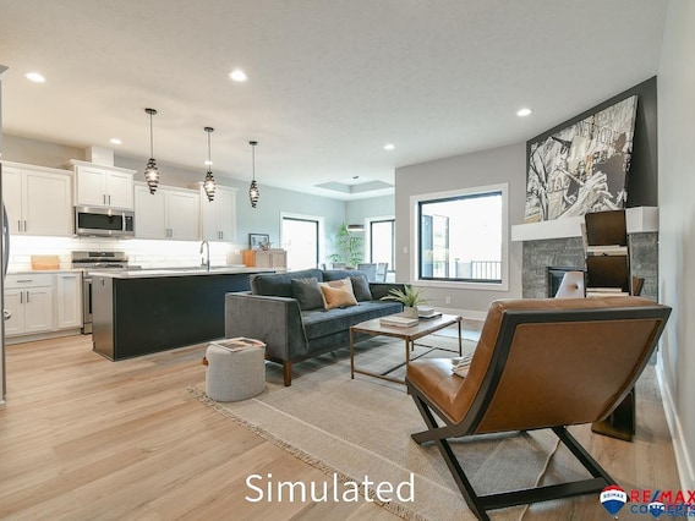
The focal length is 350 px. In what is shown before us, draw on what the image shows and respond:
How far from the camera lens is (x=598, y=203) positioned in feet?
12.8

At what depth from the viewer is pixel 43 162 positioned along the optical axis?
473cm

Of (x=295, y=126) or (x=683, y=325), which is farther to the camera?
(x=295, y=126)

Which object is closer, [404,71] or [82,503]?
[82,503]

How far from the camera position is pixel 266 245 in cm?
712

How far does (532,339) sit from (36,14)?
357 cm

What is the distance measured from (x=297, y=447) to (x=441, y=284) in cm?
476

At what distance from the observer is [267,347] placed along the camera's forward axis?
3017 mm

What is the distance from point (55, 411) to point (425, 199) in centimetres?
576

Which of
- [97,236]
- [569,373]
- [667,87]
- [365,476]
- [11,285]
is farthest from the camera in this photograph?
[97,236]

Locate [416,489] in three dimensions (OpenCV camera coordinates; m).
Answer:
(0.31, 1.06, 1.62)

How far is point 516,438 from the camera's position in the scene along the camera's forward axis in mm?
2112

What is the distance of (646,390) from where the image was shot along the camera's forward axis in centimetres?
290

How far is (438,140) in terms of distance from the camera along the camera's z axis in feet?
16.9

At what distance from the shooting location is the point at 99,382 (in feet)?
9.52

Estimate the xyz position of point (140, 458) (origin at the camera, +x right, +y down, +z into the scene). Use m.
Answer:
(-1.13, 1.08, 1.83)

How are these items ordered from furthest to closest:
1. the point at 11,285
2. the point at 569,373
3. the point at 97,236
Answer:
the point at 97,236, the point at 11,285, the point at 569,373

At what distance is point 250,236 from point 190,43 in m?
4.91

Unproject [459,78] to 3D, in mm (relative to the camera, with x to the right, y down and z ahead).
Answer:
(1065, -1749, 3397)

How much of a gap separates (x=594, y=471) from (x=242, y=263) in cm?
648

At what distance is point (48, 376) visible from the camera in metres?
3.02

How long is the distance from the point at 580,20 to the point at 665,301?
85.5 inches

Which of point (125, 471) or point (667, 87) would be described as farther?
point (667, 87)
